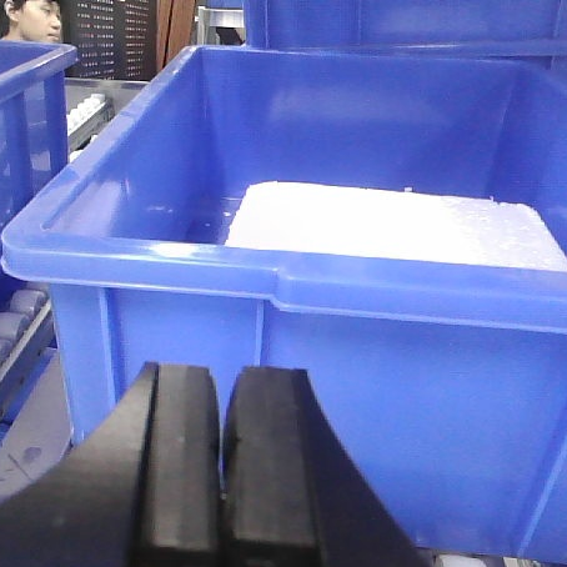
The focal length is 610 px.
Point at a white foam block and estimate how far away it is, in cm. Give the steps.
Pixel: (299, 217)
Endpoints: (237, 212), (552, 236)
Size in pixels = √((552 - 237)² + (236 - 212)²) = 316 px
Physical size ≈ 24.1 cm
Distance from the camera = focal length × physical size / size in pixels = 610 × 24.1 / 316 = 46.5 cm
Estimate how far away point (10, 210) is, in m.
0.563
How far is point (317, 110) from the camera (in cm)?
65.7
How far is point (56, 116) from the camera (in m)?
0.644
